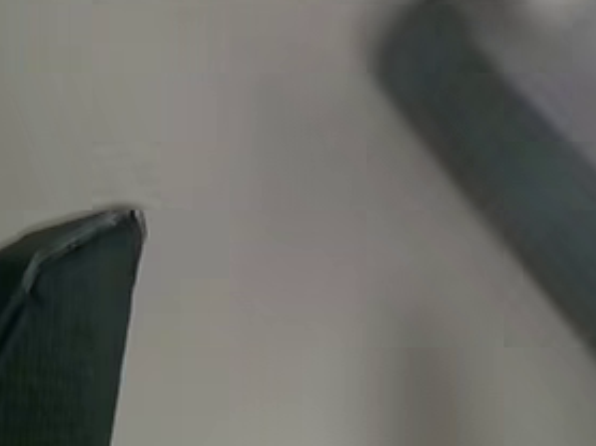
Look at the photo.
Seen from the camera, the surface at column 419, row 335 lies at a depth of 19 centimeters.
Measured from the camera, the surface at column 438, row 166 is 22 centimeters away.
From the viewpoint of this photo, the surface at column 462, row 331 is 19 centimeters away.
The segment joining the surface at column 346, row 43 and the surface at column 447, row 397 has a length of 11 centimeters.
